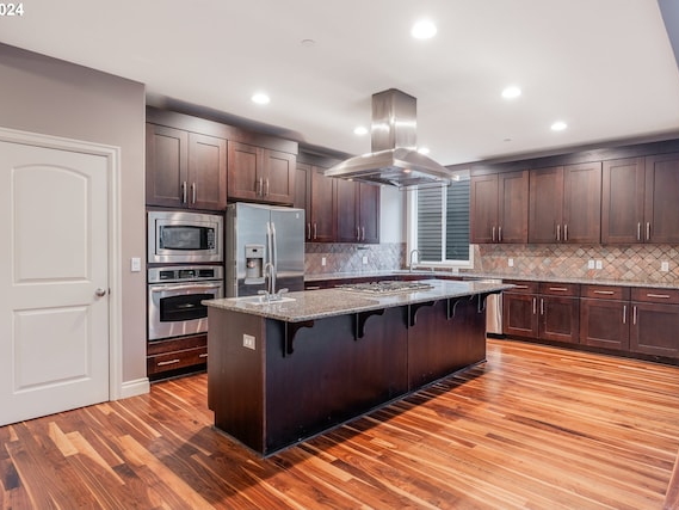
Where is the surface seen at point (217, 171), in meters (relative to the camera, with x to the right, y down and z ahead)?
(-1.24, -0.85, 4.41)

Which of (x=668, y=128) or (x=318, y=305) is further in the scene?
(x=668, y=128)

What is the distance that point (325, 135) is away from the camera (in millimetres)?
5300

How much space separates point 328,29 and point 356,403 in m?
2.56

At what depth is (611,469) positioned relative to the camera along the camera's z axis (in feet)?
7.92

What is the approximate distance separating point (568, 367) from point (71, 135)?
5.12 meters

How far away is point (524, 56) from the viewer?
9.87ft

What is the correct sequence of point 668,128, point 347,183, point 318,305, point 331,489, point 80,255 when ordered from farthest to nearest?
point 347,183
point 668,128
point 80,255
point 318,305
point 331,489

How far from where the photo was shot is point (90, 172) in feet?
11.2

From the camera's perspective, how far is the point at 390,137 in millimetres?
3636

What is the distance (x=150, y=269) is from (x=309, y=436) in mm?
2115

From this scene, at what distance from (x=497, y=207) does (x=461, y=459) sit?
4.41 meters

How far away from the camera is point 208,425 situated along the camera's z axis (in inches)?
120

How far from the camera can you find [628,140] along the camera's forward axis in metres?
5.18

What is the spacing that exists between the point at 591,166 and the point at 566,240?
97 centimetres

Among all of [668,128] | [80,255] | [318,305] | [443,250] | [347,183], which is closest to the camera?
[318,305]

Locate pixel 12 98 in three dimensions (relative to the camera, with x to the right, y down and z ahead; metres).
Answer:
(-2.27, -1.09, 3.04)

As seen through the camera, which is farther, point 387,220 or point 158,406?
point 387,220

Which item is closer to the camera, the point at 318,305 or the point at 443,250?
the point at 318,305

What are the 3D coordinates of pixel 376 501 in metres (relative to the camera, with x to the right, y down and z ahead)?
(0.19, 1.23, 2.14)

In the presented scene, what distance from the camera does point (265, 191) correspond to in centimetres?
484

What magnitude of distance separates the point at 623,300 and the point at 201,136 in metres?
4.97

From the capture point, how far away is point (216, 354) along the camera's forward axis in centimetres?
297
